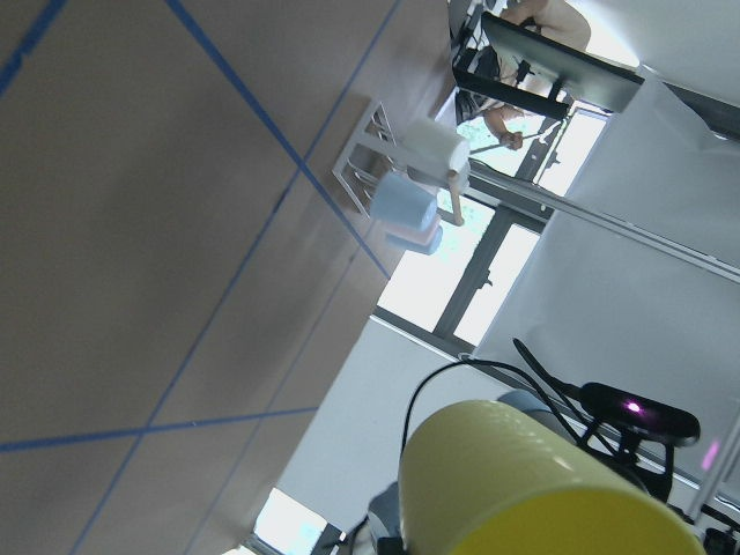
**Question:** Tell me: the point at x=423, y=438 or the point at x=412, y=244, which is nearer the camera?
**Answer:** point at x=423, y=438

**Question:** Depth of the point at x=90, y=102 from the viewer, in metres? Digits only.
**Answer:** 0.385

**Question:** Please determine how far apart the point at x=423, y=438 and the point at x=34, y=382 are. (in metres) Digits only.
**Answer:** 0.410

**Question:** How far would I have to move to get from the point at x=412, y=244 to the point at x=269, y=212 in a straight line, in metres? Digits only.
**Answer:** 0.297

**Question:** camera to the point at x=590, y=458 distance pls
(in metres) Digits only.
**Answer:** 0.165

